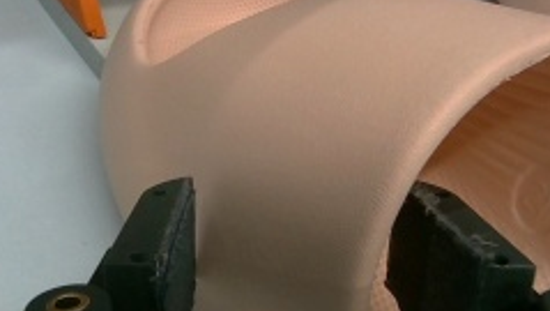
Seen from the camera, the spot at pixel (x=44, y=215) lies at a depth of 5.4 inches.
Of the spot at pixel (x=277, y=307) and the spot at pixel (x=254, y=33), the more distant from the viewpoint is the spot at pixel (x=254, y=33).
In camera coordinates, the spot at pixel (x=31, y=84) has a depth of 6.9 inches.
